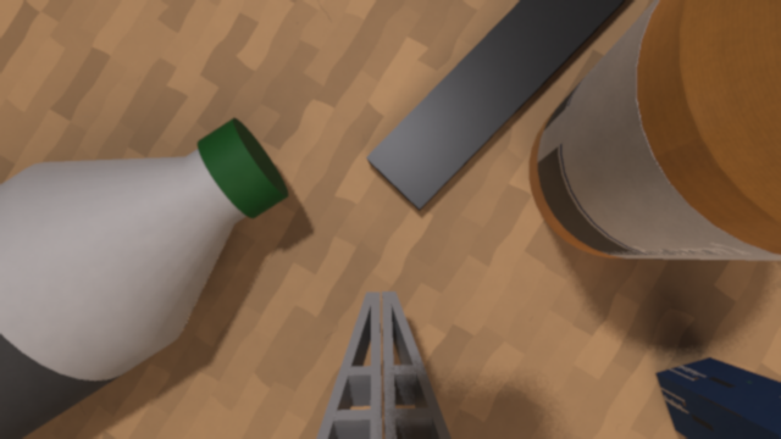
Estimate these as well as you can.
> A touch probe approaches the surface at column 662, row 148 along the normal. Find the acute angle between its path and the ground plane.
~0°
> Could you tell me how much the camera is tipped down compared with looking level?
~85°
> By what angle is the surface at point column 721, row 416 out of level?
~90°
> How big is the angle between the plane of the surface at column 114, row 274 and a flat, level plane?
~41°
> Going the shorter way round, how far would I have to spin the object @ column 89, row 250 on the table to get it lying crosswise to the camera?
~32°
